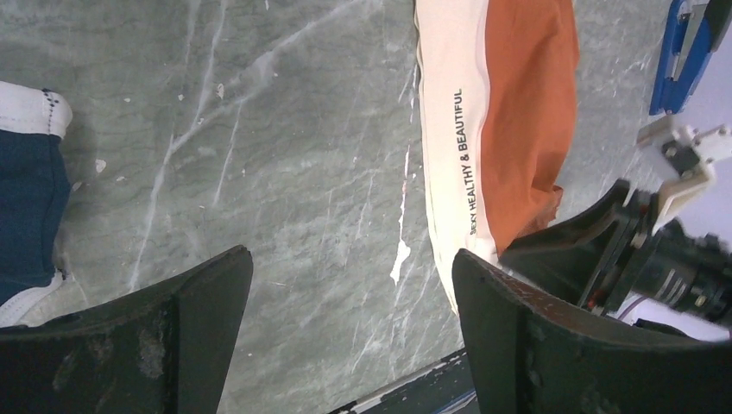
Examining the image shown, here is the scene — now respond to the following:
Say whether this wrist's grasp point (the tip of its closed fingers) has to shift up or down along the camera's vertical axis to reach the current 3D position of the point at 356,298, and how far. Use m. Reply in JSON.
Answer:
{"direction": "down", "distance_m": 0.052}

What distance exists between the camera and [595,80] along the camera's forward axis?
42.1cm

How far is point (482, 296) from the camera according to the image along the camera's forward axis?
0.363 feet

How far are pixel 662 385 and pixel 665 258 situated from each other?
297 mm

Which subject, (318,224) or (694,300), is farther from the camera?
(694,300)

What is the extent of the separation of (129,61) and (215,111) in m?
0.043

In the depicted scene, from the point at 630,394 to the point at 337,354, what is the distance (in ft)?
0.864

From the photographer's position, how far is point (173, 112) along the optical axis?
18.5cm

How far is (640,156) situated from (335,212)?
54.0 centimetres

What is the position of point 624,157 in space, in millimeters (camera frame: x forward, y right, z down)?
(527, 371, -74)

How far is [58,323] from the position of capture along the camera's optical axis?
0.246 feet

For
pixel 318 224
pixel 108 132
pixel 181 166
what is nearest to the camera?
pixel 108 132

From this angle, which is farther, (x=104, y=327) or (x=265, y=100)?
(x=265, y=100)

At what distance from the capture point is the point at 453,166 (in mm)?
313

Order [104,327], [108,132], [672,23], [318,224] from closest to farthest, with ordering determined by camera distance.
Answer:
[104,327] < [108,132] < [318,224] < [672,23]

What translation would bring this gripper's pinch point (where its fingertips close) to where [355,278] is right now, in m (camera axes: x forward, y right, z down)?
(0.135, -0.001, 0.035)

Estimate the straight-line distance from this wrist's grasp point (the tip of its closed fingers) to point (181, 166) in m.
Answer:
0.107

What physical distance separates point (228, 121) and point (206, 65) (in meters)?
0.029

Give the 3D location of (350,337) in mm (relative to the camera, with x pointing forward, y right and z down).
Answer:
(297, -12, 103)

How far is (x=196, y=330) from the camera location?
10.0cm

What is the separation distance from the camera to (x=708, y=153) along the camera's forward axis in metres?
0.241

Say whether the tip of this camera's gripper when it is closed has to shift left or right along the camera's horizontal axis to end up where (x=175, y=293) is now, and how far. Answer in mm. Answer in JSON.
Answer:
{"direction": "left", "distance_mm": 41}

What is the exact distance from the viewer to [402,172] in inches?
11.20

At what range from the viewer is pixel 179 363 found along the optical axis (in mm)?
91

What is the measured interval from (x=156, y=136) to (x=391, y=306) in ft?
0.718

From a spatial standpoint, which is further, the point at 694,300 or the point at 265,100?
the point at 694,300

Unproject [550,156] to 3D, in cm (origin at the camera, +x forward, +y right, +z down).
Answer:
(32.4, 16.2, -4.6)
